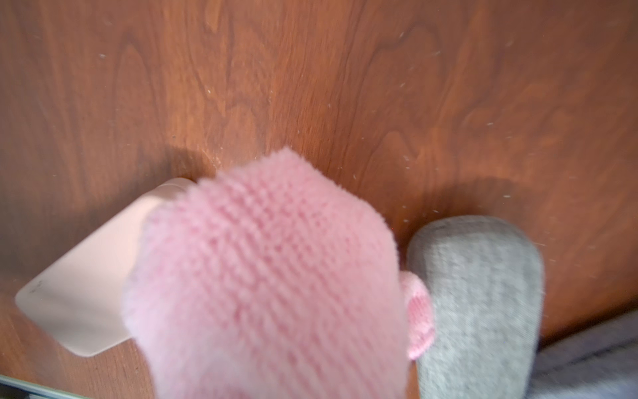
<question>How far away does the case at (85, 286) sit from the point where this was shot (centimeters)? Roughly is fine. Just the number.</question>
<answer>14</answer>
<question>Who's closer to the camera, point (493, 73) or point (556, 366)?</question>
<answer>point (493, 73)</answer>
<question>Say the depth of point (545, 324). (in centimeters) Roughly is fine. Just the number.</question>
<answer>16</answer>
